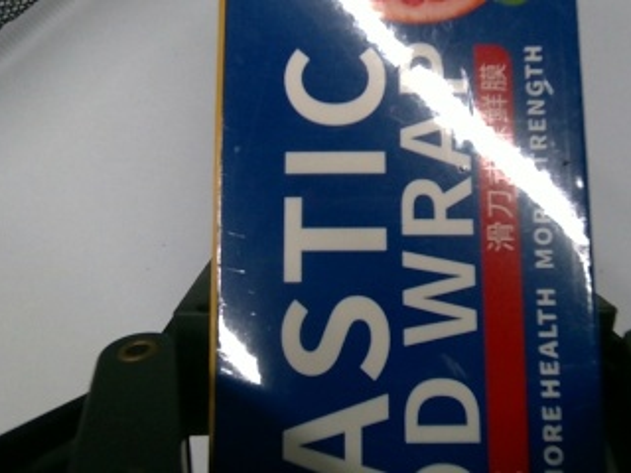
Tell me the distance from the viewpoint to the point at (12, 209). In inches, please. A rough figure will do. I'd say 9 in.
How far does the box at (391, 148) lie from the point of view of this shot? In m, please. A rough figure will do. Looks like 0.07 m.
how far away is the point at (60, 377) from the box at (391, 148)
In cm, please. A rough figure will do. 21 cm
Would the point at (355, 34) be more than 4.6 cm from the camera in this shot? Yes
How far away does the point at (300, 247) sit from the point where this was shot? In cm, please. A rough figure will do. The camera is 7 cm from the point at (300, 247).
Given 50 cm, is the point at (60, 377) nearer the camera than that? Yes
